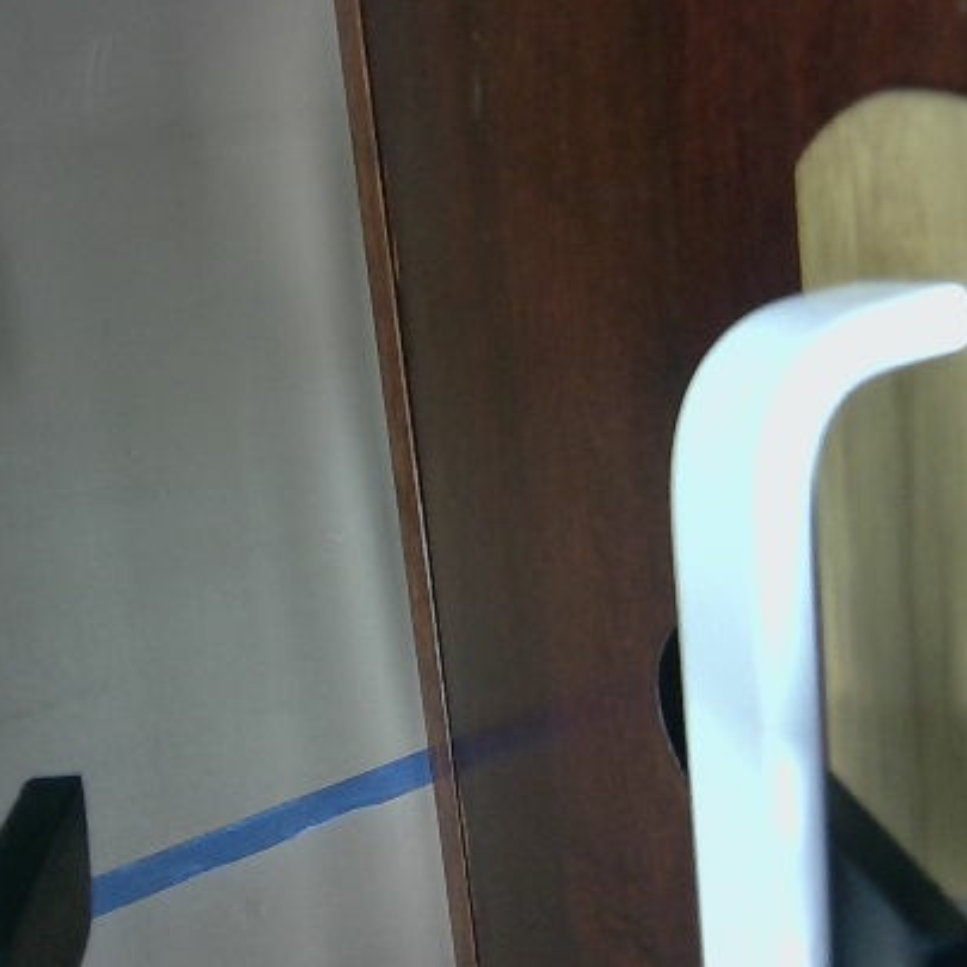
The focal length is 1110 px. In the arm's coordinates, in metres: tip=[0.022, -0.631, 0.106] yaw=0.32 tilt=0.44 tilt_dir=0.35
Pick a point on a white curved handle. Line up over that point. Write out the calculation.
White curved handle: at (770, 387)
Where the gripper would land: (183, 600)
Offset right in the picture ≈ 0.015 m
Offset up in the picture ≈ 0.062 m
Picture right, in the arm's axes = (cos(yaw), sin(yaw)) = (cos(0.32), sin(0.32)) = (0.949, 0.315)
Picture up, in the arm's axes = (-sin(yaw), cos(yaw)) = (-0.315, 0.949)
Move = offset right · picture right + offset up · picture up = 0.015 · (0.949, 0.315) + 0.062 · (-0.315, 0.949) = (-0.005, 0.064) m
Goal = tip + move = (0.022, -0.631) + (-0.005, 0.064) = (0.017, -0.567) m
Distance to move = √((-0.005)² + 0.064²) = 0.064 m
Lined up already (within 0.02 m)? 0.064 ≥ 0.02, so no
